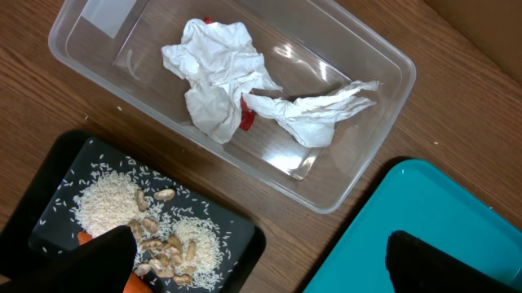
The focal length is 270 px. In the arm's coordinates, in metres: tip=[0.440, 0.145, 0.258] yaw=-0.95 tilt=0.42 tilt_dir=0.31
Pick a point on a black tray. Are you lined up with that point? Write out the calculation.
Black tray: at (77, 150)
Going straight down, the gripper lands at: (237, 168)
Error right in the image ≈ -0.196 m
Error up in the image ≈ 0.015 m
Image right, in the arm's axes = (cos(yaw), sin(yaw)) = (cos(-0.95), sin(-0.95)) = (0.582, -0.813)
Image up, in the arm's axes = (-sin(yaw), cos(yaw)) = (0.813, 0.582)
Move = error right × image right + error up × image up = -0.196 × (0.582, -0.813) + 0.015 × (0.813, 0.582) = (-0.102, 0.168) m
New position = tip + move = (0.440, 0.145) + (-0.102, 0.168) = (0.338, 0.313) m
Distance to move = √((-0.102)² + 0.168²) = 0.197 m
Lined up (within 0.02 m)? 0.197 ≥ 0.02, so no
